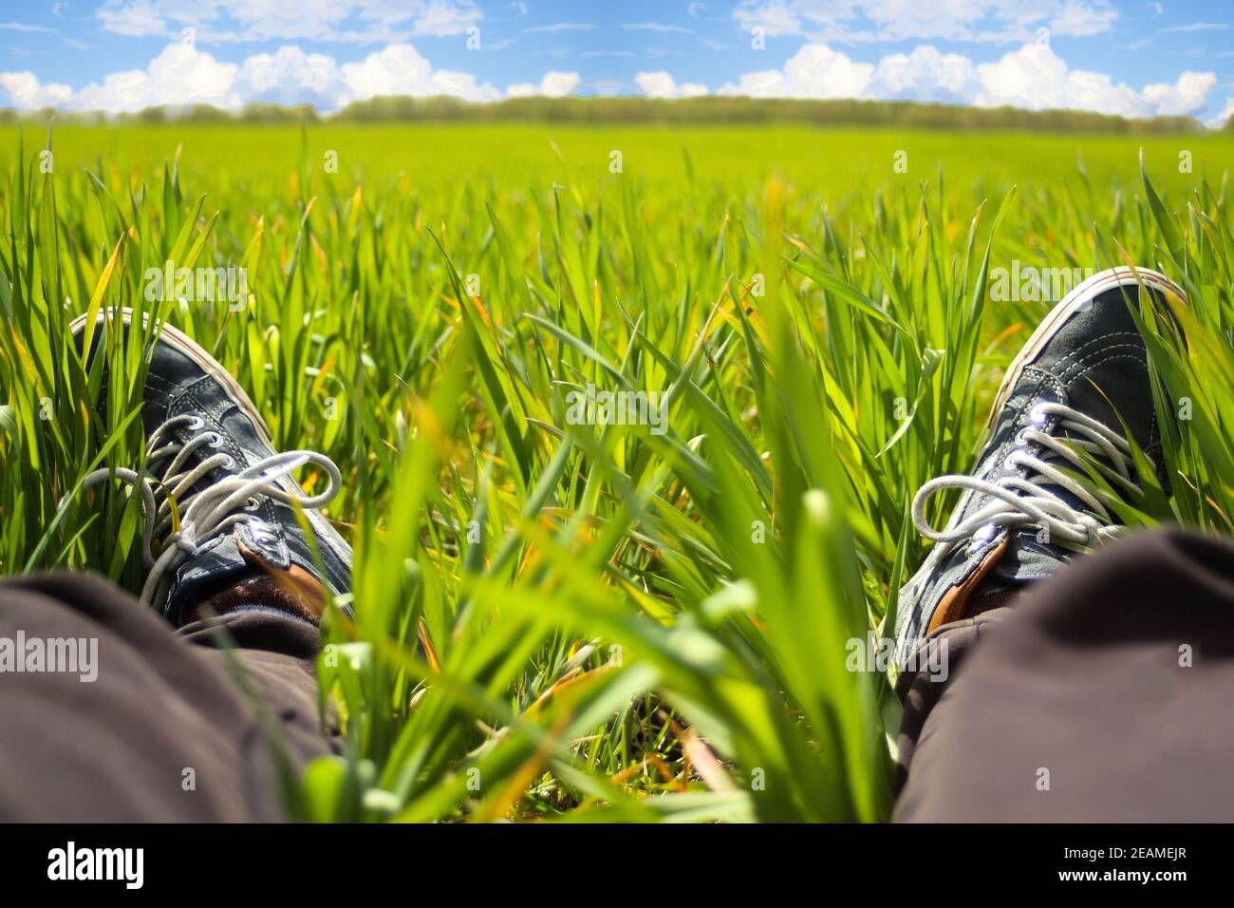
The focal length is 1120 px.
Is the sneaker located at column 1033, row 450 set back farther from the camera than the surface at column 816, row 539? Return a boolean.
true
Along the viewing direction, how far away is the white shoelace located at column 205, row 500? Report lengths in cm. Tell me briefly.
Close to 54.8 centimetres.
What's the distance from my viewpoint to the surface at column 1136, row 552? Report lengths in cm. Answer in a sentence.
The depth is 37.9 centimetres.
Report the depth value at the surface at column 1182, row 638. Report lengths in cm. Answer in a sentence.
Its depth is about 38.3 centimetres.
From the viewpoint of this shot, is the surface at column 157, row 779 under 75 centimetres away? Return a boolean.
true
